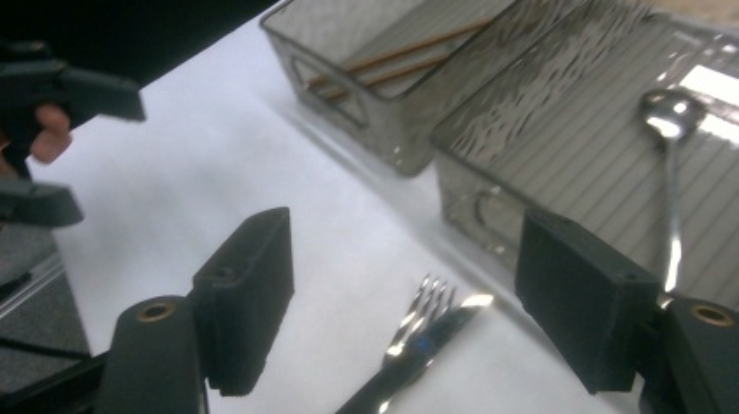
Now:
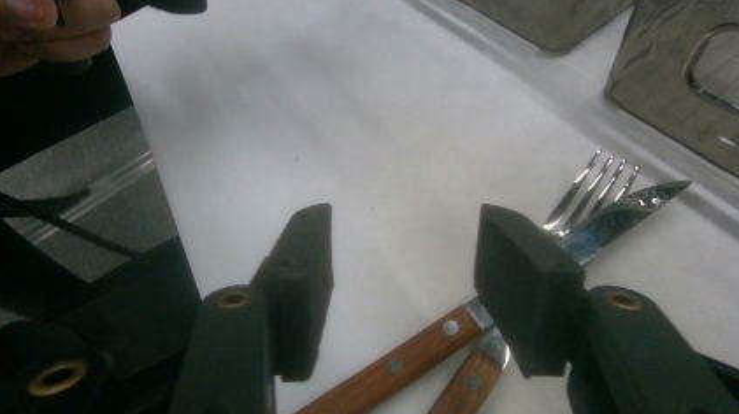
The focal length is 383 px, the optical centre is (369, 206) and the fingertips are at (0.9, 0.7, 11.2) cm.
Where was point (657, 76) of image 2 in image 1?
[464, 211]
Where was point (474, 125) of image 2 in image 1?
[345, 246]
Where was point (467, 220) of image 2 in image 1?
[340, 337]
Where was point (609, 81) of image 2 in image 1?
[443, 204]
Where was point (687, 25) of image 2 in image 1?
[463, 181]
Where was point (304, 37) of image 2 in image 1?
[207, 163]
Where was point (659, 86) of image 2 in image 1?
[468, 217]
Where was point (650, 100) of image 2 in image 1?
[468, 226]
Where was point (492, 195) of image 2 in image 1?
[357, 312]
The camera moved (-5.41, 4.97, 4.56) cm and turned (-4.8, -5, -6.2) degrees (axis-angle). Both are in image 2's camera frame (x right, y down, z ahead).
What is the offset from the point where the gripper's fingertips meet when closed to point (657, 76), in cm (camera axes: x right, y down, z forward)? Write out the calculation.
In image 1: (464, 211)
Lens distortion: small
Without the rotation = (464, 211) rotated by (4.8, 5, 6.2) degrees = (501, 191)
Disparity in x = 501 - 657 = -156 px
Pixels from centre = 501 - 369 = 132 px
Depth = (focal length * move right - pixels from centre * move ahead) / disparity = (383 * (-5.41) - 132 * 4.56) / (-156) = (-2072.03 - 601.92) / (-156) = -2673.95 / (-156) = 17.1 cm
Right of the camera: about 13.0 cm
Down from the camera: about -5.9 cm
From the fingertips = (right, down, depth) - fingertips = (13.0, -5.9, 17.1) - (0.9, 0.7, 11.2) = (12.1, -6.6, 5.9) cm
Between the fingers? no
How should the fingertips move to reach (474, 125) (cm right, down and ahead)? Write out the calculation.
In image 1: (345, 246)
Lens distortion: small
Without the rotation = (345, 246) rotated by (4.8, 5, 6.2) degrees = (376, 213)
Disparity in x = 376 - 474 = -98 px
Pixels from centre = 376 - 369 = 7 px
Depth = (focal length * move right - pixels from centre * move ahead) / disparity = (383 * (-5.41) - 7 * 4.56) / (-98) = (-2072.03 - 31.92) / (-98) = -2103.95 / (-98) = 21.5 cm
Right of the camera = (x - centre x) * depth / focal length = (474 - 369) * 21.5 / 383 = 5.9 cm
Down from the camera = (y - centre y) * depth / focal length = (125 - 206) * 21.5 / 383 = -4.5 cm
From the fingertips = (right, down, depth) - fingertips = (5.9, -4.5, 21.5) - (0.9, 0.7, 11.2) = (5.0, -5.2, 10.3) cm
Between the fingers? no
